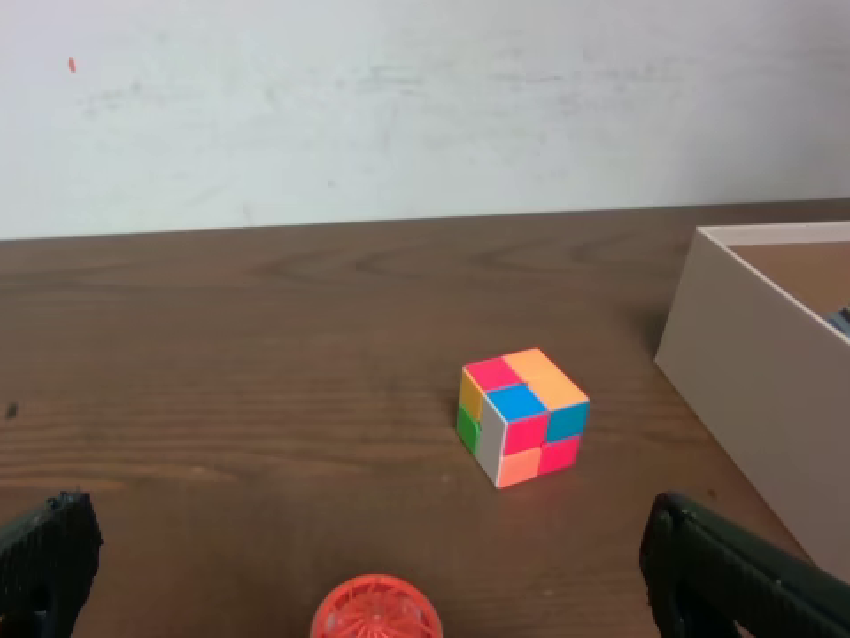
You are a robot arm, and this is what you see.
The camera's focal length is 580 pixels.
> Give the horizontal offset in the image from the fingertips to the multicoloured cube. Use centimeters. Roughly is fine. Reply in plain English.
8 centimeters to the right.
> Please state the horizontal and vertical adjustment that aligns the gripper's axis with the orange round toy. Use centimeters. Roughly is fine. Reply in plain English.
Shift it 1 centimeter to the right and 13 centimeters down.
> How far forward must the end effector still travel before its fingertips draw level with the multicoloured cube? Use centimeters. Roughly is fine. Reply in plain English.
Looks like 17 centimeters.
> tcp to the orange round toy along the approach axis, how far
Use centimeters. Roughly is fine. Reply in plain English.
8 centimeters forward.
